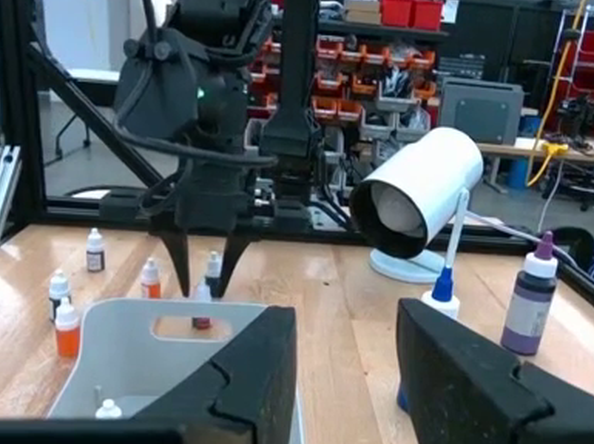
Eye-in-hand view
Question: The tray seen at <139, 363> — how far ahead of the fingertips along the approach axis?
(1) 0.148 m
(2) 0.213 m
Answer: (2)

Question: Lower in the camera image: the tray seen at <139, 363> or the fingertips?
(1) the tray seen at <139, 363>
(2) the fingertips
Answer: (1)

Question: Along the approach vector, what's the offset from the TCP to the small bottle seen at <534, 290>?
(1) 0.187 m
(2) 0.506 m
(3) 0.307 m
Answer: (3)

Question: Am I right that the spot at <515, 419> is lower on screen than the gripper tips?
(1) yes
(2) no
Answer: (1)

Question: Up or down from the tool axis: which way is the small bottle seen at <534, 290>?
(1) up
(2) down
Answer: (2)

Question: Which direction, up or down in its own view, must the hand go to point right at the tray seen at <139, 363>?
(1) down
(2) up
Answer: (1)

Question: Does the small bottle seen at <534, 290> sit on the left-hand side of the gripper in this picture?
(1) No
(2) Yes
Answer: (1)

